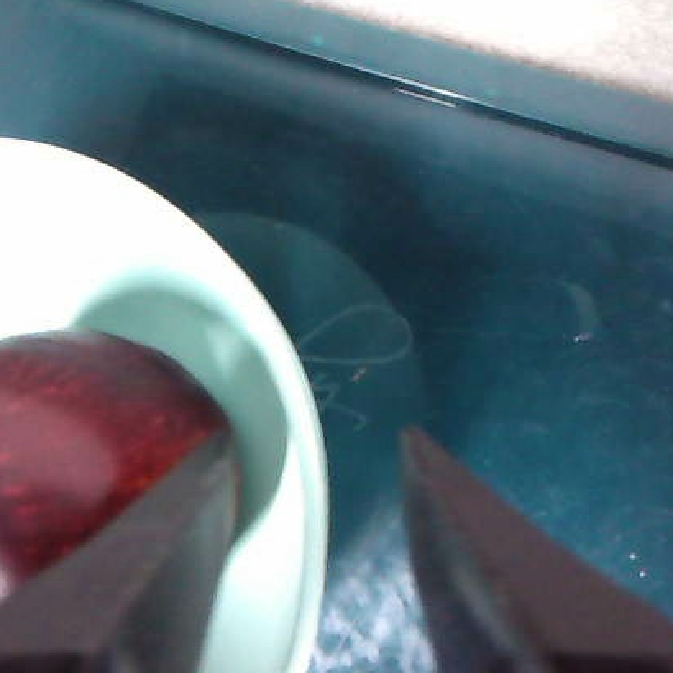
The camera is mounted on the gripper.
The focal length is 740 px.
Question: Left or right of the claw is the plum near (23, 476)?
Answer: From what I can see, left.

